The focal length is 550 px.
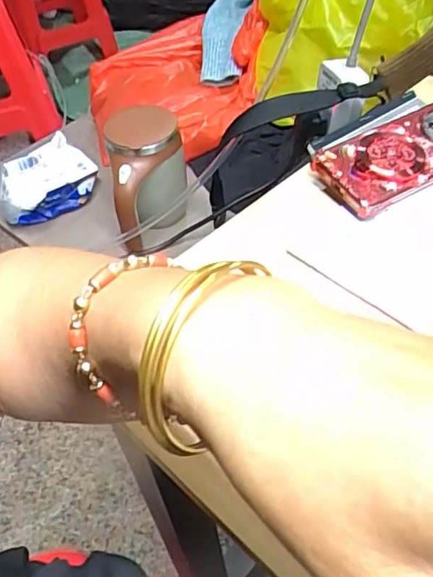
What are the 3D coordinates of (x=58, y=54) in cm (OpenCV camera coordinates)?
(-61.5, -91.2, 219.2)

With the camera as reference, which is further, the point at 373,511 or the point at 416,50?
the point at 416,50

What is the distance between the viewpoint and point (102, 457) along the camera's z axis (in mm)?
1097

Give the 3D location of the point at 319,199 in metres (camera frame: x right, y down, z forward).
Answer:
(0.094, -0.080, 0.496)

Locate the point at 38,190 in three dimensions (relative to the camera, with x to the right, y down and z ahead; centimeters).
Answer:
(-23.5, -12.8, 73.9)

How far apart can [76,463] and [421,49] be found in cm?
93.1

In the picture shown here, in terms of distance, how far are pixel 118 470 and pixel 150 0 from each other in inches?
75.45

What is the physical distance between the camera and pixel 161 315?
0.151 metres

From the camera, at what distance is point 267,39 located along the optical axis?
80.1cm

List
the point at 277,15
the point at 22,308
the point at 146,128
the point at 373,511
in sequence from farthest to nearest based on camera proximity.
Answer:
the point at 277,15
the point at 146,128
the point at 22,308
the point at 373,511

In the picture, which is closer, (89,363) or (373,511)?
(373,511)

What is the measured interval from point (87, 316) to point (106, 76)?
0.741 m

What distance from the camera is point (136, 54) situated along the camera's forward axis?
868 mm

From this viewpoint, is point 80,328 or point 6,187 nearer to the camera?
point 80,328

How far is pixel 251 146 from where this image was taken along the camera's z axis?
0.802 m

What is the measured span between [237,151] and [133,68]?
0.208m

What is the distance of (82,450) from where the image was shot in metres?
1.110

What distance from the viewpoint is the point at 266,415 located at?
0.384 ft

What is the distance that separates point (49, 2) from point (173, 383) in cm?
239.2

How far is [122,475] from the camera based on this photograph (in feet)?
3.518

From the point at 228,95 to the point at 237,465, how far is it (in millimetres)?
742

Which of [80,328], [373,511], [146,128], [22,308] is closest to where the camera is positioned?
[373,511]

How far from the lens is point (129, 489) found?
105.4cm
